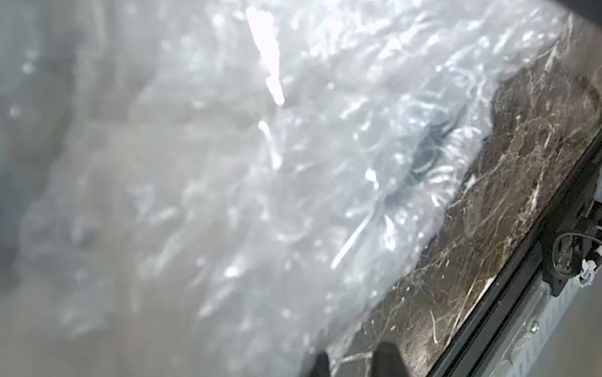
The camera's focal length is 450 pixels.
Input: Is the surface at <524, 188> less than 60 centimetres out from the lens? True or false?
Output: true
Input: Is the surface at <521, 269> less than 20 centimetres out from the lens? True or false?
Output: false
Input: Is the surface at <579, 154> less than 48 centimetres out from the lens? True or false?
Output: true
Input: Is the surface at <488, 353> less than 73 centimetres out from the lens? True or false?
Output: true
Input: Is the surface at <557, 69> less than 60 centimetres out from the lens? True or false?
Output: true
